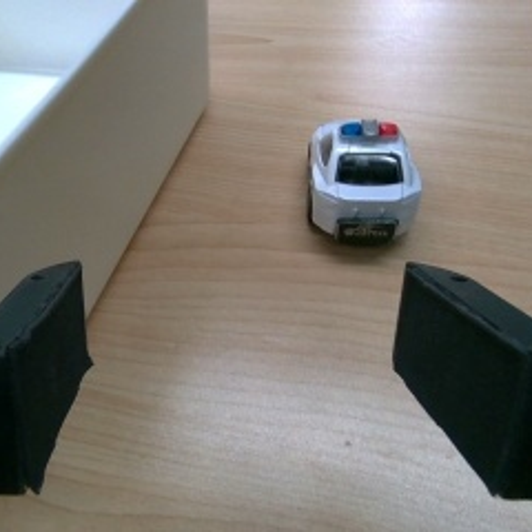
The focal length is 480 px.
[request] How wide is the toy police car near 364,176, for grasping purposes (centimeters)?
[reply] 3.9 centimeters
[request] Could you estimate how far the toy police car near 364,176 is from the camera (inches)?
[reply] 7.1 inches
